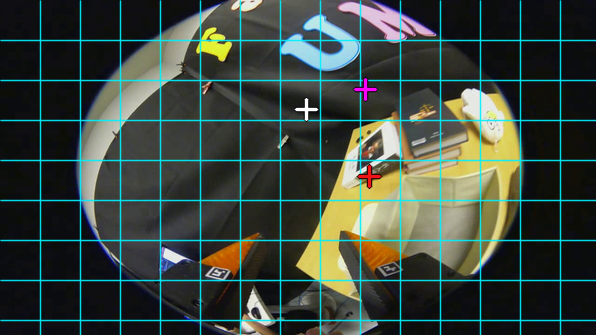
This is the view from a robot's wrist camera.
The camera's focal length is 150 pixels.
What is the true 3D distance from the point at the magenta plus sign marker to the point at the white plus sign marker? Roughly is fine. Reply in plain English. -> It's about 14 inches.
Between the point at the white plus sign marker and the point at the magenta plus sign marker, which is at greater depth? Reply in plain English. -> My answer is the point at the white plus sign marker.
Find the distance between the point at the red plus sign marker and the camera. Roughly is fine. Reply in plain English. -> Roughly 19 inches.
